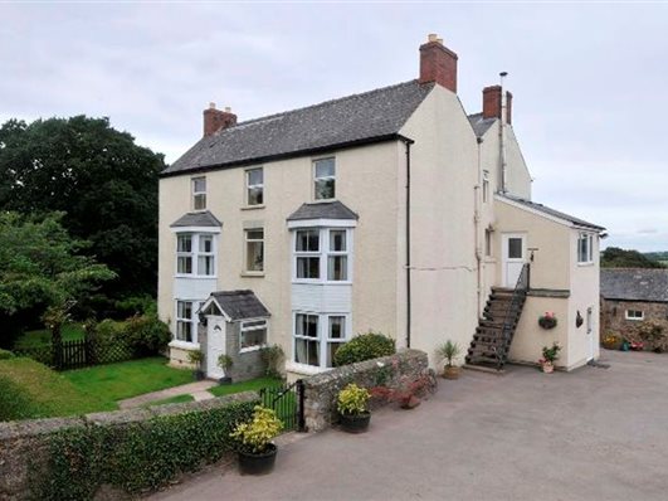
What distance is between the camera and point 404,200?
51.1 feet

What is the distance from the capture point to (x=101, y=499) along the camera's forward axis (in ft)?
24.5

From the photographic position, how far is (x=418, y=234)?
16.2 meters

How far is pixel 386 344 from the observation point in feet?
48.7

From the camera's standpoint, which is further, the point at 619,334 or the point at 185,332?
the point at 619,334

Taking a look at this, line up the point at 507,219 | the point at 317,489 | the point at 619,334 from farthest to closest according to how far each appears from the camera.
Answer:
the point at 619,334, the point at 507,219, the point at 317,489

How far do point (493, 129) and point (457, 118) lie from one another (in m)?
4.49

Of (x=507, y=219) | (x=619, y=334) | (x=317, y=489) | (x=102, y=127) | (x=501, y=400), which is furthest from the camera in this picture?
(x=102, y=127)

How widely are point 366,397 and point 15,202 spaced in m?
31.7

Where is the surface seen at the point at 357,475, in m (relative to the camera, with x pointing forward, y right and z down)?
(8.50, 0.44, 4.06)

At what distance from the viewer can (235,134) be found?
913 inches

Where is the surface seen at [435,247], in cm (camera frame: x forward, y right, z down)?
(1706, 373, -12)

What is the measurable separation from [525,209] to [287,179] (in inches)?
396

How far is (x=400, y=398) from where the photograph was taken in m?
12.6

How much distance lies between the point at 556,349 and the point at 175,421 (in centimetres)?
1488

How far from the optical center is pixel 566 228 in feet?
60.1

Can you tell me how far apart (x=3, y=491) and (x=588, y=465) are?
9.94 meters

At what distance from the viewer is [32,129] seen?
110 ft

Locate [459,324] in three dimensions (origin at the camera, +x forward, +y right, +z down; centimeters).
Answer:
(1832, 494, 289)

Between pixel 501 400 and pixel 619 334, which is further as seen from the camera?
pixel 619 334

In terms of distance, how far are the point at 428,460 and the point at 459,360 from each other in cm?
940

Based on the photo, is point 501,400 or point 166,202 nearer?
point 501,400

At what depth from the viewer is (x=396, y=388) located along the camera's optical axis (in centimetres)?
1297
